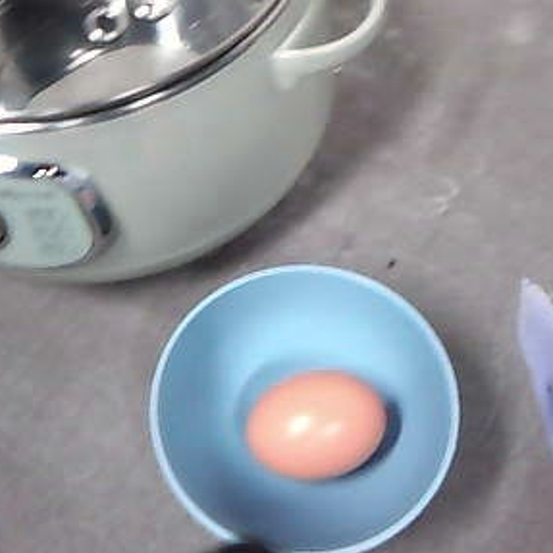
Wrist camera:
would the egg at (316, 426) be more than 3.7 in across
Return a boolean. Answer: false
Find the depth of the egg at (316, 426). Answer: 0.354 m
